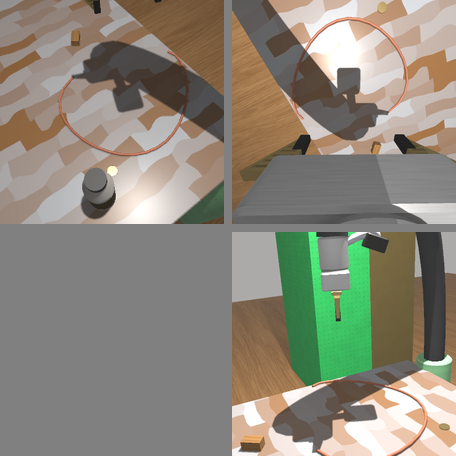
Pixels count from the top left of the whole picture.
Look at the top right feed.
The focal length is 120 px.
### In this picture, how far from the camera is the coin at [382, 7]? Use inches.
9.8 inches

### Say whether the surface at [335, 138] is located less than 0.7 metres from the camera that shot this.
yes

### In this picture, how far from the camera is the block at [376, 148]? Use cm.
34.8 centimetres

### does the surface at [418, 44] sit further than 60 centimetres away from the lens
no

